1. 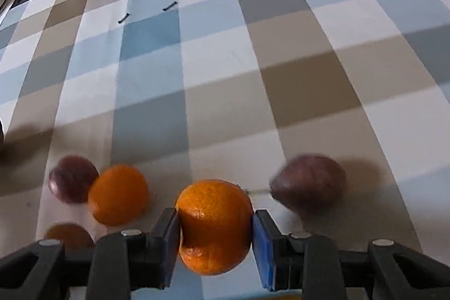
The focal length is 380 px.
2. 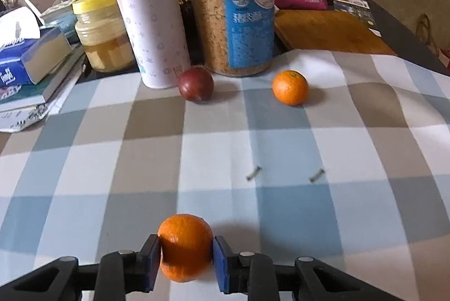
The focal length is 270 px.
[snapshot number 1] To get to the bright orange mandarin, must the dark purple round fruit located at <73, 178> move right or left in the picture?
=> Right.
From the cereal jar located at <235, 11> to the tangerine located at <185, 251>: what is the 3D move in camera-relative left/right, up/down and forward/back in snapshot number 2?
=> 1.9 inches to the left; 7.9 inches down; 3.7 inches back.
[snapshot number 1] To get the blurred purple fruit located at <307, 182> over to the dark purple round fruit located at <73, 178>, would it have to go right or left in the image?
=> Left.
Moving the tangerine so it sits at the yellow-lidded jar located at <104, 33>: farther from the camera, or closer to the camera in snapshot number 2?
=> Farther.
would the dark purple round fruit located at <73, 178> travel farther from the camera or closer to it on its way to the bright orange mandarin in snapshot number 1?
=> Closer.
